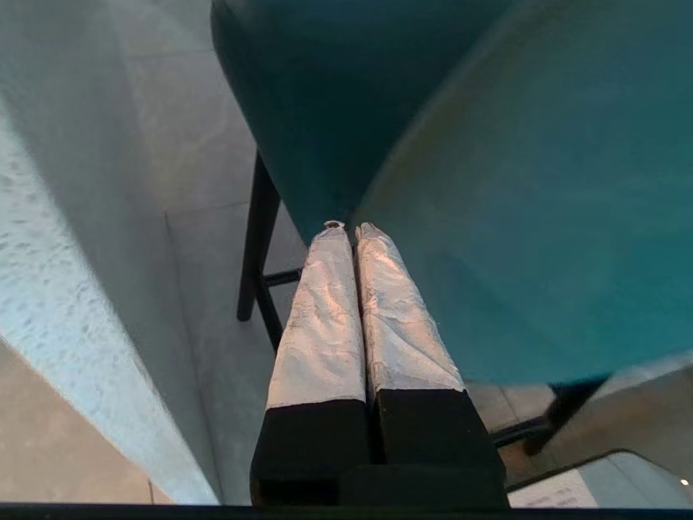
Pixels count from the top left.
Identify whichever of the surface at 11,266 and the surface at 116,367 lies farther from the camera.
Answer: the surface at 116,367
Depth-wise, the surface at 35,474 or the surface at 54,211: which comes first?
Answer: the surface at 54,211
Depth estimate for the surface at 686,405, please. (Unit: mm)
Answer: 914mm
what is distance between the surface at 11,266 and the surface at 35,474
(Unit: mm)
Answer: 718mm
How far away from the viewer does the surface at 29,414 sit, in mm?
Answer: 705mm
